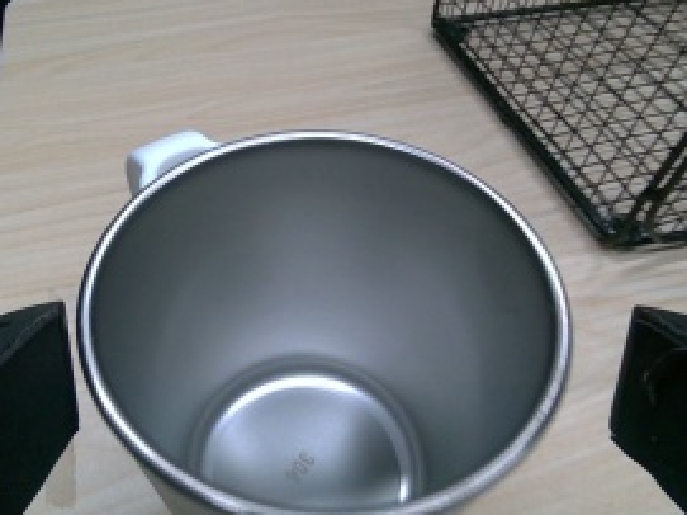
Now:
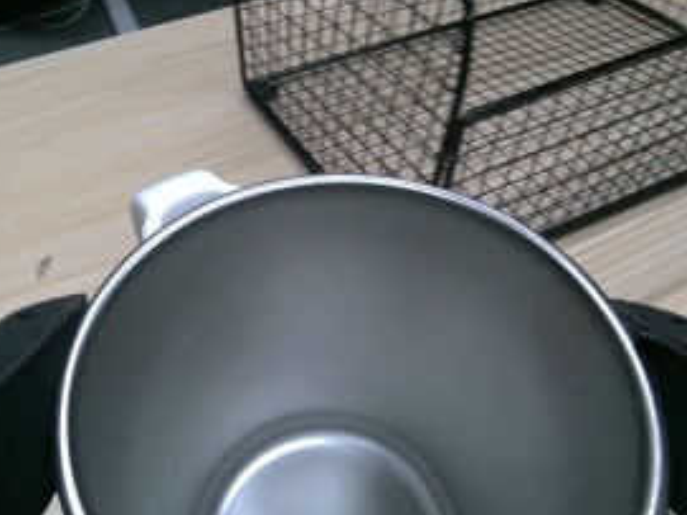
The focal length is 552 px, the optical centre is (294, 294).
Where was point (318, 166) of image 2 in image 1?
[511, 110]
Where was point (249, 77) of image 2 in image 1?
[441, 15]
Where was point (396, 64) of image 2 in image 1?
[599, 26]
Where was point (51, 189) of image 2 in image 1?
[228, 90]
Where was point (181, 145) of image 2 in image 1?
[362, 70]
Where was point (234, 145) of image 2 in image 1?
[418, 79]
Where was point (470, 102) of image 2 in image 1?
[684, 75]
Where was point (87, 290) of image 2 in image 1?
hidden
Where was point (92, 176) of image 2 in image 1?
[270, 84]
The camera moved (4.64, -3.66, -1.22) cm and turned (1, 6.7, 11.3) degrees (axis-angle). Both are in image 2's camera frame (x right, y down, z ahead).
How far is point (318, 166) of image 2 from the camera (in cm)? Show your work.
Same point in image 1: (511, 110)
Lens distortion: small
Without the rotation = (511, 110) rotated by (-1, -6.7, -11.3) degrees = (402, 95)
Shift in x = 402 − 318 = 84 px
Pixels from centre = 402 − 294 = 108 px
Depth = (focal length × move right − pixels from centre × move ahead) / shift = (552 × 4.64 − 108 × (-1.22)) / 84 = (2561.28 − (-131.76)) / 84 = 2693.04 / 84 = 32.1 cm
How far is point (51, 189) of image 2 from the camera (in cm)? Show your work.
Same point in image 1: (228, 90)
Lens distortion: small
Without the rotation = (228, 90) rotated by (-1, -6.7, -11.3) degrees = (123, 119)
Shift in x = 123 − 51 = 72 px
Pixels from centre = 123 − 294 = -171 px
Depth = (focal length × move right − pixels from centre × move ahead) / shift = (552 × 4.64 − (-171) × (-1.22)) / 72 = (2561.28 − 208.62) / 72 = 2352.66 / 72 = 32.7 cm
